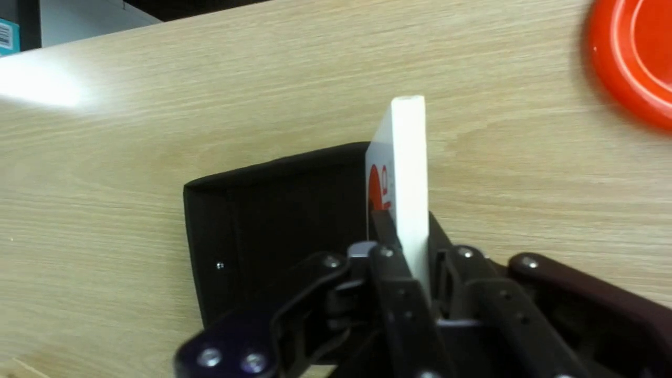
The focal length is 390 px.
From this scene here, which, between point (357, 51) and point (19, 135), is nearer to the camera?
point (357, 51)

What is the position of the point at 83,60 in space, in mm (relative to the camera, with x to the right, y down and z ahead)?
(-275, -143, 419)

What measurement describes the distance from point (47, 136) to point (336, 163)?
1.178 ft

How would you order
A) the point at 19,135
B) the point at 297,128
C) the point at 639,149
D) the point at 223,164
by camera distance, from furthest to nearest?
the point at 19,135
the point at 223,164
the point at 297,128
the point at 639,149

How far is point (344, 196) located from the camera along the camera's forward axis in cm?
31.7

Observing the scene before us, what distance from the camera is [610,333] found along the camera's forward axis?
99 mm

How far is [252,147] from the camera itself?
350 mm

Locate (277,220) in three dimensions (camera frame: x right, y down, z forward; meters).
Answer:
(-0.051, 0.025, 0.337)

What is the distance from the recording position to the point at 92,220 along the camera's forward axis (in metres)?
0.422

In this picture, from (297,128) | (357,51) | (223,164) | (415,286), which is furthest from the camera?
(223,164)

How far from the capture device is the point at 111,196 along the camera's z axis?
412 millimetres

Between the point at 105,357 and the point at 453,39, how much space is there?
473 mm

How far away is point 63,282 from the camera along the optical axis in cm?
44.2

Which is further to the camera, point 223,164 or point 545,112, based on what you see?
point 223,164

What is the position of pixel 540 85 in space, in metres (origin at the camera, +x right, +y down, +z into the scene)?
(0.143, -0.074, 0.269)

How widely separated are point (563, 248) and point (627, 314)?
19.3cm

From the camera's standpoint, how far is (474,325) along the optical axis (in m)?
0.097

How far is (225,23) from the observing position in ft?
1.164

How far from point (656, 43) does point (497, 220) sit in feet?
0.485

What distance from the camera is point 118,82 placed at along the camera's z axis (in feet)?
1.321

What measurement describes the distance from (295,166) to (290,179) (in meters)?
0.033

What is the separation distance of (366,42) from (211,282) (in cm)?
23.2

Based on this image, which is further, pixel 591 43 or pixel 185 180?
pixel 185 180
